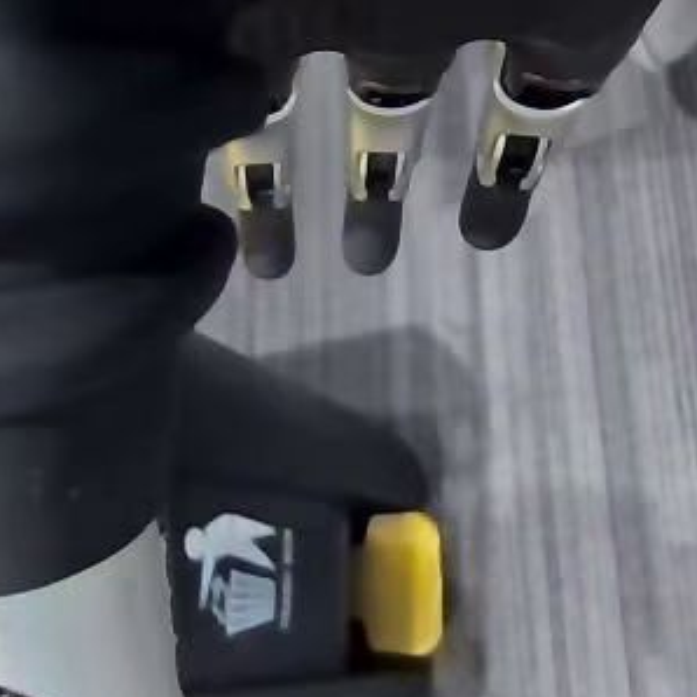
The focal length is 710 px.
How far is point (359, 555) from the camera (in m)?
0.625
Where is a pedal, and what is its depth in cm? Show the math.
Position in the image: (403, 581)
Edges: (401, 513), (401, 656)
Size in pixels = 656 − 513 = 143 px
Real size ≈ 12.1 cm
Distance from the camera = focal length × real size ÷ size in pixels = 710 × 12.1 ÷ 143 = 60.1 cm
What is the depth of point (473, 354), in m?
0.675
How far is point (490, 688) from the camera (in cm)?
60.0
